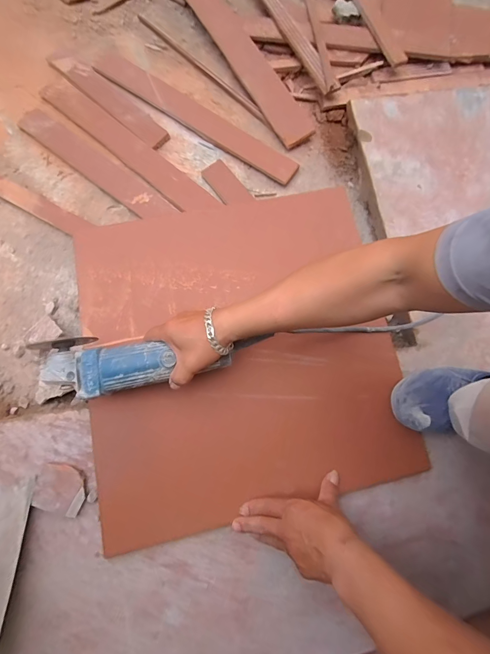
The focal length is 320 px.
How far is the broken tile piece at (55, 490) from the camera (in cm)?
46.3
